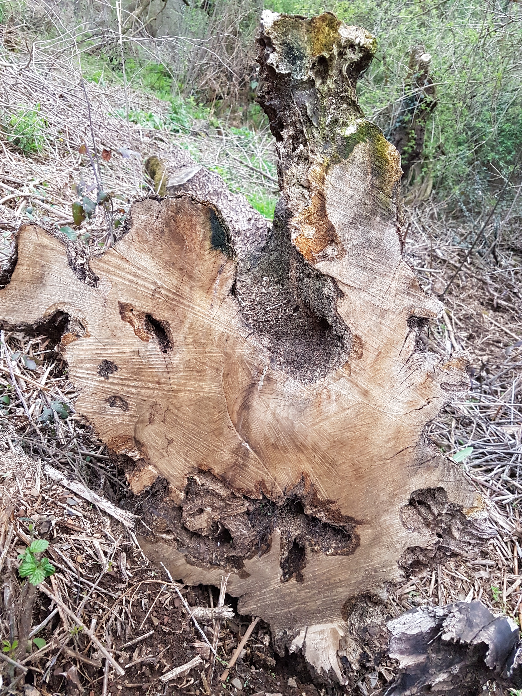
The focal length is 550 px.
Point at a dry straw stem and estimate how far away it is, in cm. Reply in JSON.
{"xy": [91, 497], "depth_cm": 89.5}
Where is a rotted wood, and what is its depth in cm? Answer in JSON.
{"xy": [415, 119], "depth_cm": 237.4}
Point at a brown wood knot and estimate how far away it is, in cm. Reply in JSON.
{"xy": [146, 325], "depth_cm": 84.9}
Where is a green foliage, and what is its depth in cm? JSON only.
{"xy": [34, 564], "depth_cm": 74.1}
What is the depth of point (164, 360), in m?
0.846
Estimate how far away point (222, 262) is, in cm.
80.8
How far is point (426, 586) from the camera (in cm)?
112.4
